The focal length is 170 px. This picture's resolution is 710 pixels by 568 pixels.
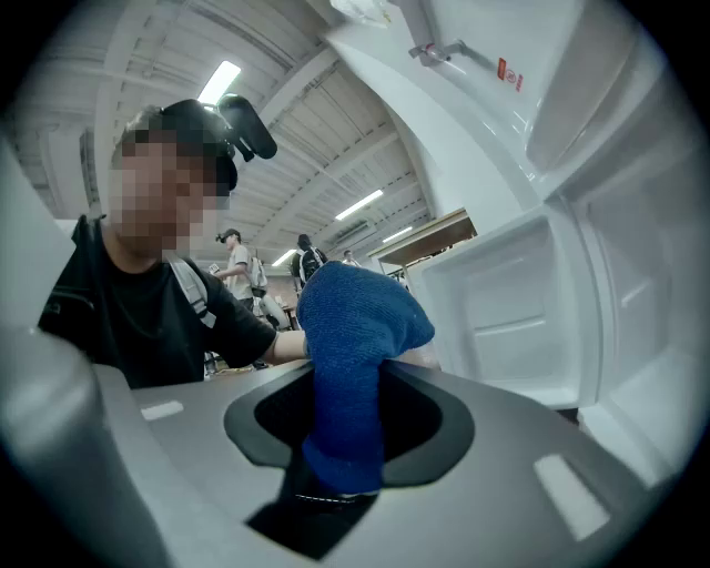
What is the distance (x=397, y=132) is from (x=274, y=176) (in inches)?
86.63

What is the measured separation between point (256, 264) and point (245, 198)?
2264 mm

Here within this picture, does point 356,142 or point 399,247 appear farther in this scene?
point 356,142

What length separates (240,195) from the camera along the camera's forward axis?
263.2cm

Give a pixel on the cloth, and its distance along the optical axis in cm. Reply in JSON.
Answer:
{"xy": [350, 332], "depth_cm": 9.2}

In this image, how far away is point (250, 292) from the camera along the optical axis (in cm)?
141.1

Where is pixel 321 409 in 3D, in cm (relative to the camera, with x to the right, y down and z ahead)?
(-1.8, 7.6, 8.3)

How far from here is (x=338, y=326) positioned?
0.093 metres

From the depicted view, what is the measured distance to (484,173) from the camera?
357 mm

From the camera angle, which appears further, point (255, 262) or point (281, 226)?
point (281, 226)

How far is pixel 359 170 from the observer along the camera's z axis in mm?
2938

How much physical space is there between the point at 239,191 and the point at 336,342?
3.576 metres

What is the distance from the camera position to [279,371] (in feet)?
0.266

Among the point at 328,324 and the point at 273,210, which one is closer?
the point at 328,324

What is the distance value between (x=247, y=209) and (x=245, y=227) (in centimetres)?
68.4

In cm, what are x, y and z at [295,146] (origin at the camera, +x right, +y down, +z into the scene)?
(-89.1, -207.2, 215.7)

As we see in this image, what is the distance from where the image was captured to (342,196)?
356.0 cm

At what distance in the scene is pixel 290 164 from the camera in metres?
2.447
